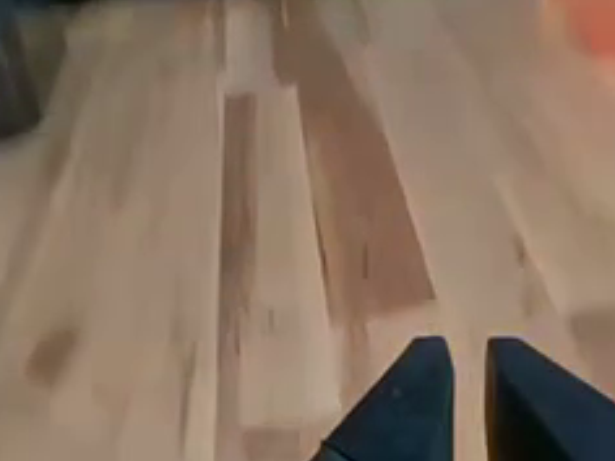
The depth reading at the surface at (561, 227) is 14.4 inches.
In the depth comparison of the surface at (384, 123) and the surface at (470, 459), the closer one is the surface at (470, 459).
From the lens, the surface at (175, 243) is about 15.8 inches away.
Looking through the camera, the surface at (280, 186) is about 17.0 inches away.
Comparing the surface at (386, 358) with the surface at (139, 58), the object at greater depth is the surface at (139, 58).
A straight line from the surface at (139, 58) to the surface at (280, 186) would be 8.7 inches long.
